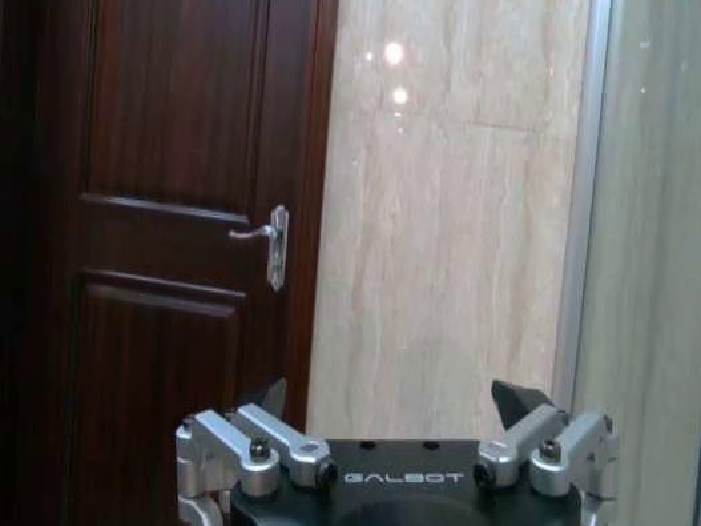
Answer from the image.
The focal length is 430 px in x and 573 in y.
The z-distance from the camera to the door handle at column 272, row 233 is 102.6 centimetres.
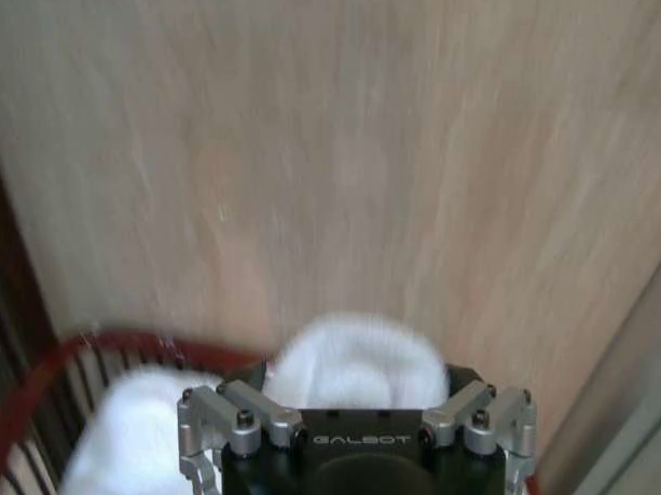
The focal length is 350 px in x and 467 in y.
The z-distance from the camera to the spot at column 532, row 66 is 21.2 centimetres.
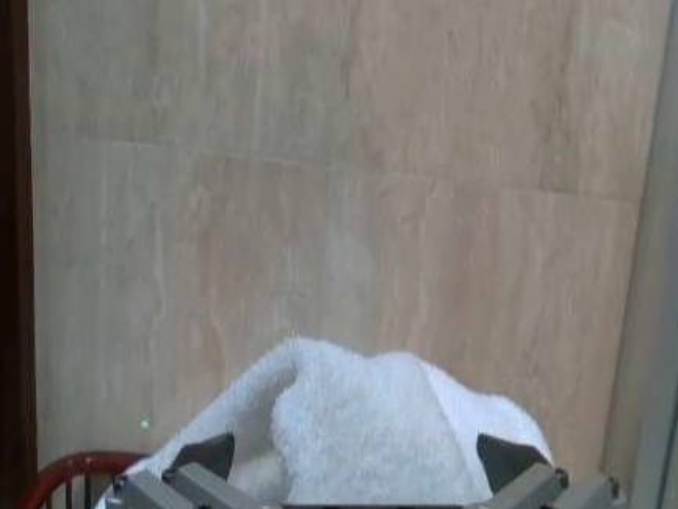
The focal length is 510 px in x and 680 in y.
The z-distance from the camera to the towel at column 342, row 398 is 20.8 centimetres.
